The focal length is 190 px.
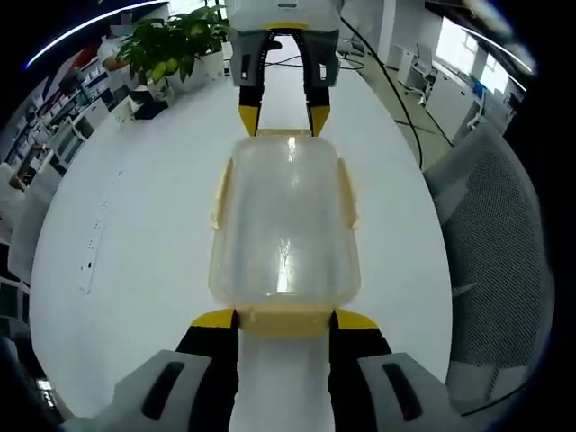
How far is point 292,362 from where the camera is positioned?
0.157 metres

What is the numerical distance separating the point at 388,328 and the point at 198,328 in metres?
0.195

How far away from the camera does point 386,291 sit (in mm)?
188

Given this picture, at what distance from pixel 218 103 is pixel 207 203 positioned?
301mm

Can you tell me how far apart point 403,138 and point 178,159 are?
444 millimetres

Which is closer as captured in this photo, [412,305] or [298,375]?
[298,375]

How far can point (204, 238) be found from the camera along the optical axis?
223 millimetres

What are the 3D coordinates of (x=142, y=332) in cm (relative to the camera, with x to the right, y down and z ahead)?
(-18.4, 14.3, 16.2)

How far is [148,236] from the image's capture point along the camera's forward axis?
225 millimetres

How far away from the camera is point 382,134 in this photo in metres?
0.315

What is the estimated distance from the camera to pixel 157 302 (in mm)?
183

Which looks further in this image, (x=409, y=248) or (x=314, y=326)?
(x=409, y=248)

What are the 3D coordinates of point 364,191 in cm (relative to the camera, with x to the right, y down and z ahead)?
(11.2, -4.3, 25.0)

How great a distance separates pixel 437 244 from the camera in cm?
21.0

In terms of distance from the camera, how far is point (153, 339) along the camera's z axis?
6.30 inches

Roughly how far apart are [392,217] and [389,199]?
2.9cm

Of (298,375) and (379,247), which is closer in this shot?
(298,375)
